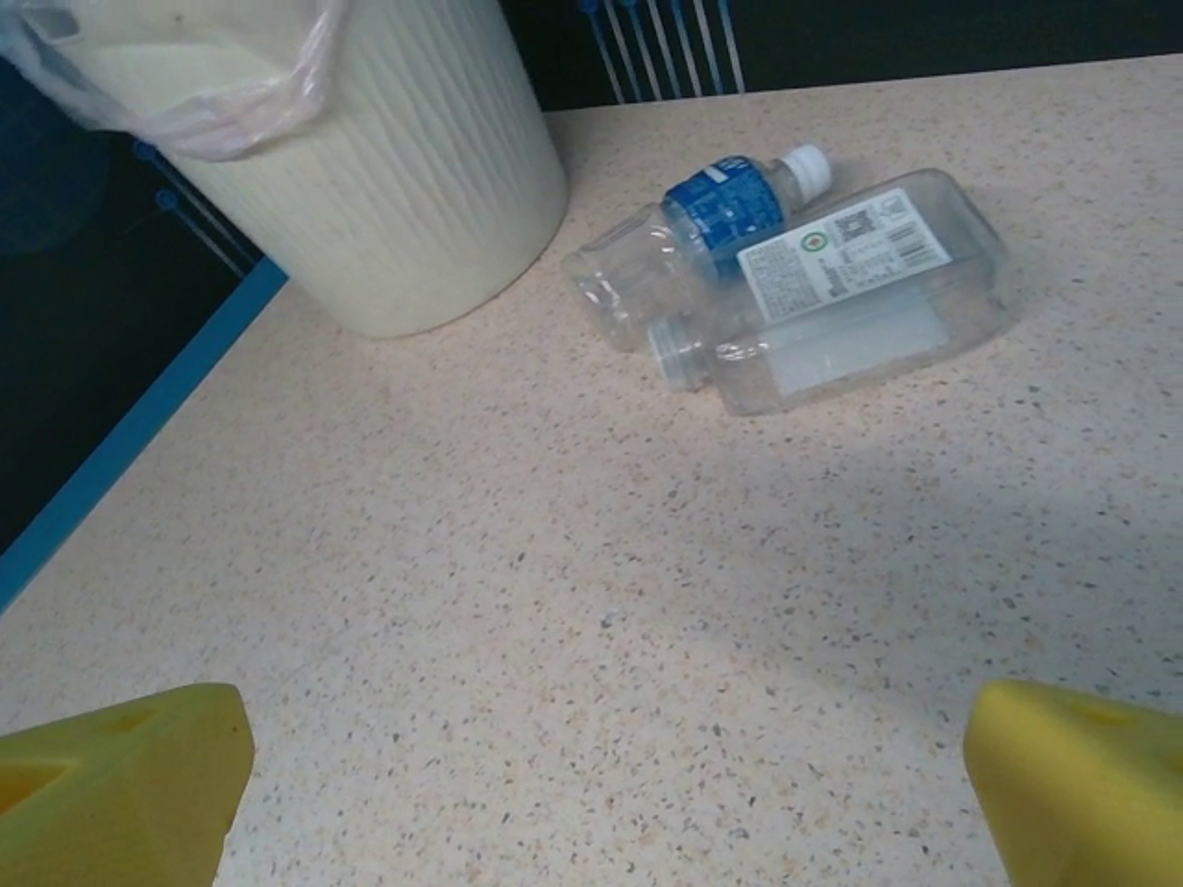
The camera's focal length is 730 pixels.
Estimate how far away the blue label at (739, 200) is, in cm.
39.6
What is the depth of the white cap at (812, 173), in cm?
41.1
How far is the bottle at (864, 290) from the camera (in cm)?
32.5
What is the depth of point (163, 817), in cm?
7.6
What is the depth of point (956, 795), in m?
0.247
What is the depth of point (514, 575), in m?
0.371
